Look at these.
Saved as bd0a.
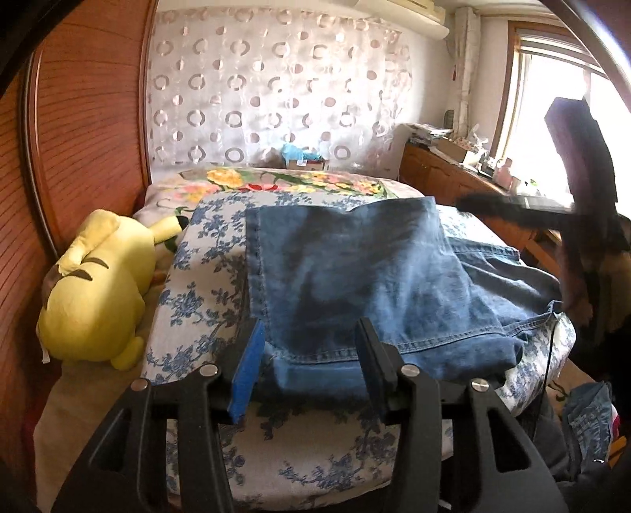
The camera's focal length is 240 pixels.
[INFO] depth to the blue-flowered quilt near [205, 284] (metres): 0.248
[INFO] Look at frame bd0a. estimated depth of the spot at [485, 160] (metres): 1.451
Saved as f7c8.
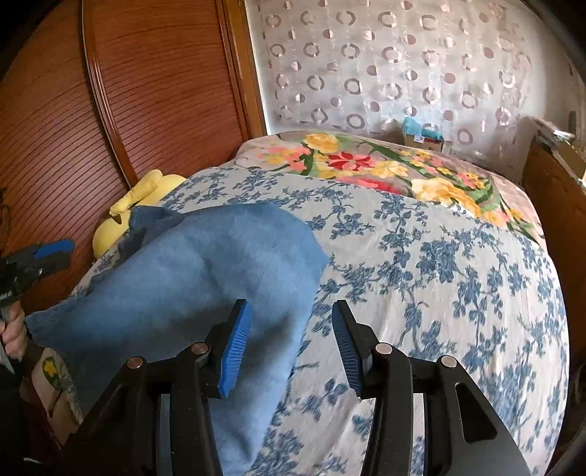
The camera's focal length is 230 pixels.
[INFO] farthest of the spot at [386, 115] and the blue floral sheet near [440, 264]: spot at [386, 115]
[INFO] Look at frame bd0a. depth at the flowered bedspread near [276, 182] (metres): 1.155
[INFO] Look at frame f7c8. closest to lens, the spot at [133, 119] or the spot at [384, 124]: spot at [133, 119]
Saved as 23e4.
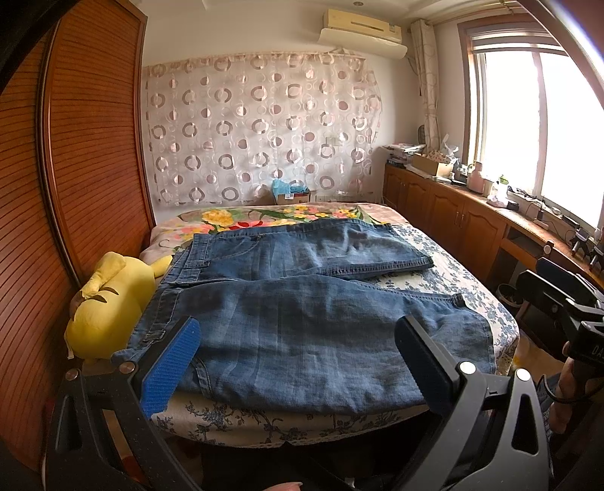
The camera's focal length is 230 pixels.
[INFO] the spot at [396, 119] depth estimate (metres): 1.919
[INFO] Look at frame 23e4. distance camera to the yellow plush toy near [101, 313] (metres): 0.383
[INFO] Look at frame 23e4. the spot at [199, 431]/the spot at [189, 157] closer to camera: spot at [199, 431]
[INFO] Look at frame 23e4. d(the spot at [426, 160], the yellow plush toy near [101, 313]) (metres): 2.172
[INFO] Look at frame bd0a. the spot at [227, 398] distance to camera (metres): 0.066
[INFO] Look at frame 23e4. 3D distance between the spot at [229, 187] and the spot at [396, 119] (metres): 1.801
